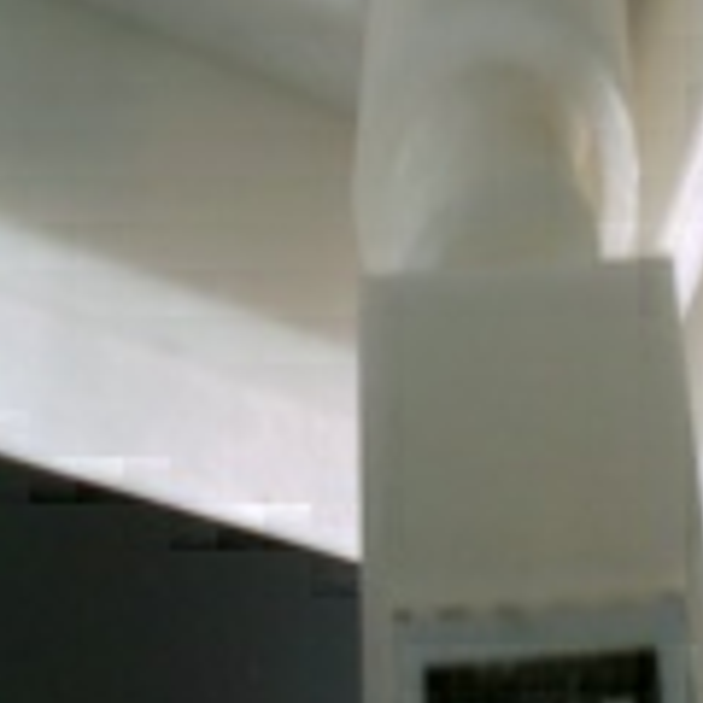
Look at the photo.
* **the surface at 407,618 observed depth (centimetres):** 7.6
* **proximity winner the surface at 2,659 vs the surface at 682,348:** surface at 682,348
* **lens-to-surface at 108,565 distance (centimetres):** 19.5
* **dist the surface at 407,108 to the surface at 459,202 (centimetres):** 1.0
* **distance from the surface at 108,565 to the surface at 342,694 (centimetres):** 5.3
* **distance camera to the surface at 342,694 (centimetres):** 21.0
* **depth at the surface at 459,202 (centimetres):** 9.4
